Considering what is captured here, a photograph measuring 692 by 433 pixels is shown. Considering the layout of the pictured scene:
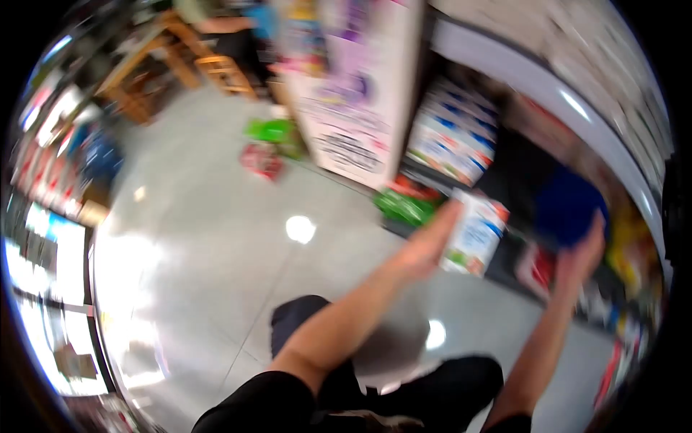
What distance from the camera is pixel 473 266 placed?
26.8 centimetres

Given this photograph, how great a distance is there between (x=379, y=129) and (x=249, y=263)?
2.264ft

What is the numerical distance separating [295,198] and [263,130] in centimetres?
33.2

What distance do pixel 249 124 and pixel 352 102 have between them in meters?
0.663

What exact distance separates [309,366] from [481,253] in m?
0.283

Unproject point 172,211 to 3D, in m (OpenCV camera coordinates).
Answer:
(-0.950, 0.010, 0.965)

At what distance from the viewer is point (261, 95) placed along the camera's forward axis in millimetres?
1013

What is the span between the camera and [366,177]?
28.19 inches

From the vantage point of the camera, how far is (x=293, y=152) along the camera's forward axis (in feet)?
2.793

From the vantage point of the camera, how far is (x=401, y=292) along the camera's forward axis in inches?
12.05

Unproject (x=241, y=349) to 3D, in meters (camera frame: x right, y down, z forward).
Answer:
(-0.411, 0.564, 0.696)

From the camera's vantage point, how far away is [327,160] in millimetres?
741

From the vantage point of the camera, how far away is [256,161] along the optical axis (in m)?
0.816

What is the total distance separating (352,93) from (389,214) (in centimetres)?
37.8

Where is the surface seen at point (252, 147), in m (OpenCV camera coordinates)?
(-0.370, -0.254, 0.827)

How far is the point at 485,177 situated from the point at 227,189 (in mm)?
972

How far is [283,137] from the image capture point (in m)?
0.857

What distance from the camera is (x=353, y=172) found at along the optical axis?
0.736 metres
